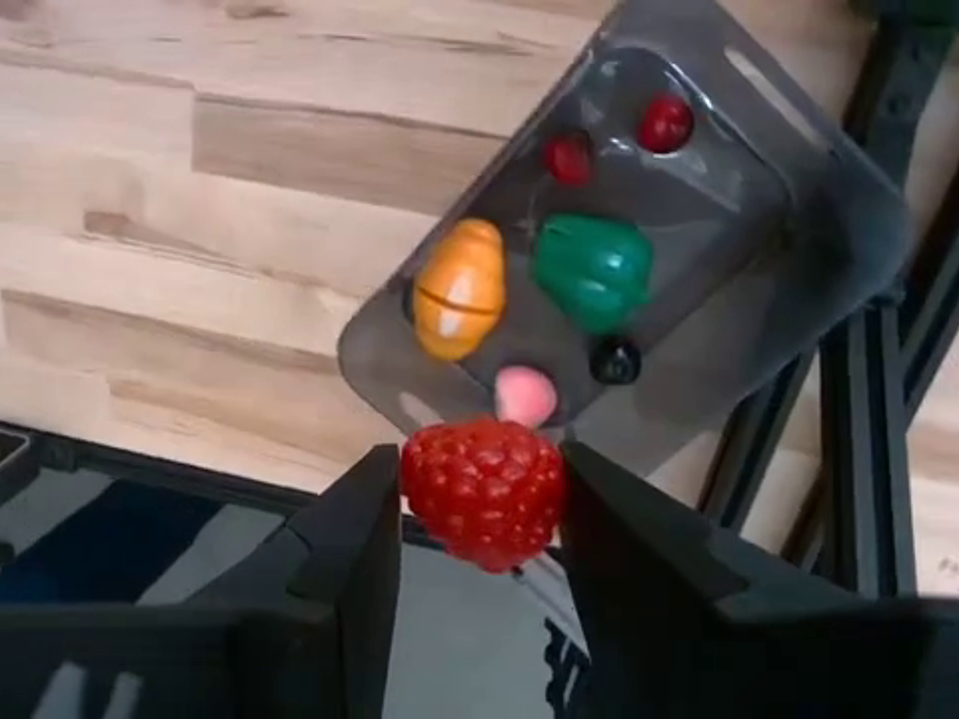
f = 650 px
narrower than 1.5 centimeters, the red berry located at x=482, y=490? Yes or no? no
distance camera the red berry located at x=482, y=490 Around 9.6 centimeters.
